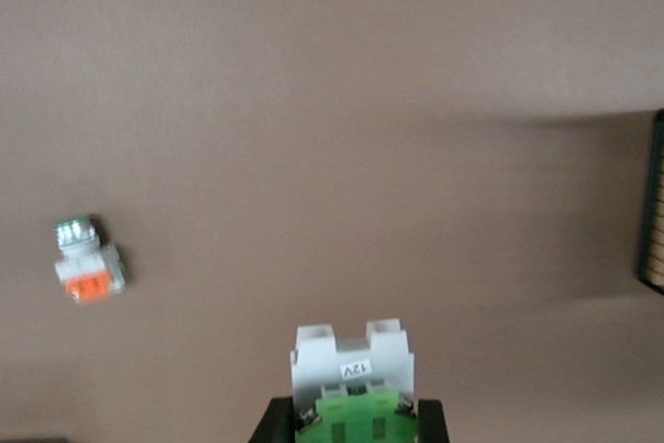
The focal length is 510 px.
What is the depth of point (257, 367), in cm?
46.1
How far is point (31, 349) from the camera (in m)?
0.43
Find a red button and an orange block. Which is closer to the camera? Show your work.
Red button: pixel (355, 425), depth ~ 14.6 cm
Orange block: pixel (89, 268), depth ~ 38.9 cm
Compare the depths: 14.6 < 38.9
Closer: red button
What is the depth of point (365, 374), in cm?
15.1
